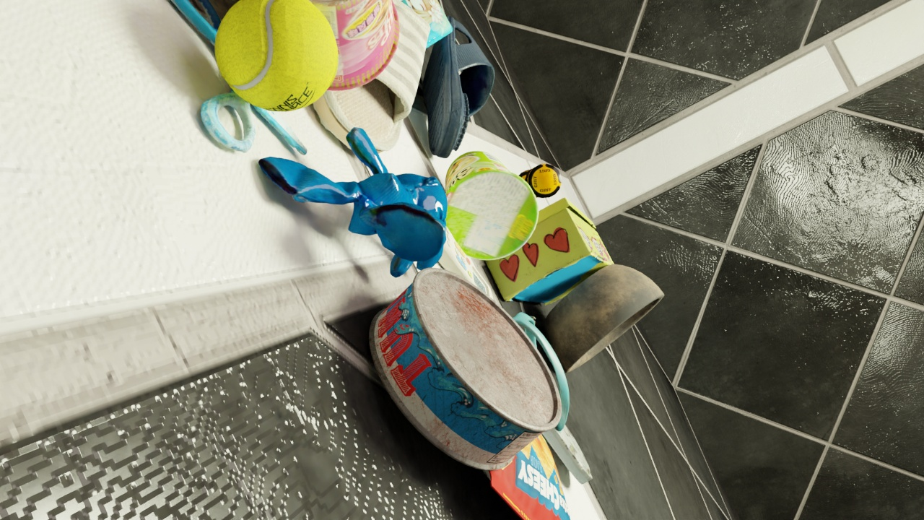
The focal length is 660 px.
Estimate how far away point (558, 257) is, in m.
0.80
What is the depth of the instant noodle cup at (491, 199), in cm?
70.7
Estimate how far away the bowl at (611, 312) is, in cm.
85.7
